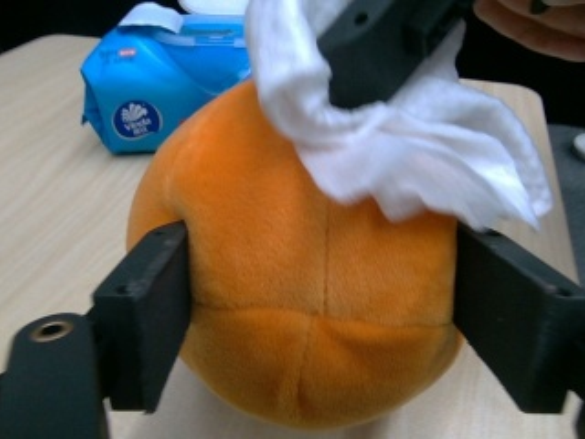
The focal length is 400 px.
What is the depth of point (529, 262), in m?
0.07
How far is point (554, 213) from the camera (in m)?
0.25
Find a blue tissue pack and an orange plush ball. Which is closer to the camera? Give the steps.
Blue tissue pack: at (158, 68), depth ≈ 27.2 cm
Orange plush ball: at (324, 339), depth ≈ 8.3 cm
Comparison: 8.3 < 27.2
Closer: orange plush ball
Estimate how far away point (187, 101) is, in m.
0.28
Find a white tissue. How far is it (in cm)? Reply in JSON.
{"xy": [432, 150], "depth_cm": 8.6}
